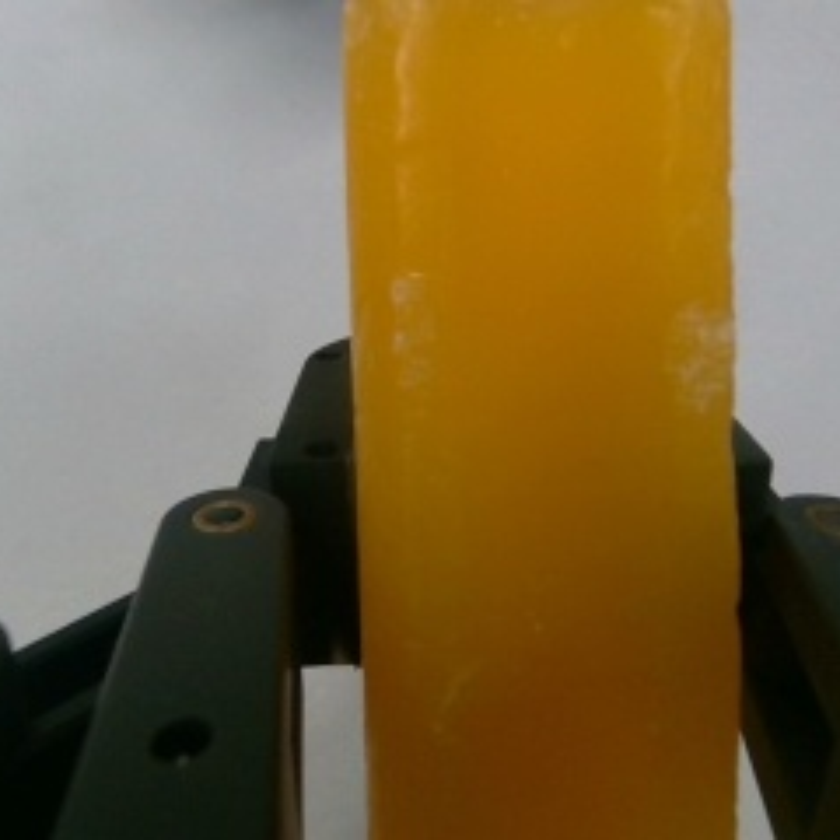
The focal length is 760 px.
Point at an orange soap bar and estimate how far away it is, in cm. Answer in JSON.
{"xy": [537, 110], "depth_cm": 6.9}
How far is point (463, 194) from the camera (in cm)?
6.9
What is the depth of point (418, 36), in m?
0.069
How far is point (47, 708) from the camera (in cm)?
6.9
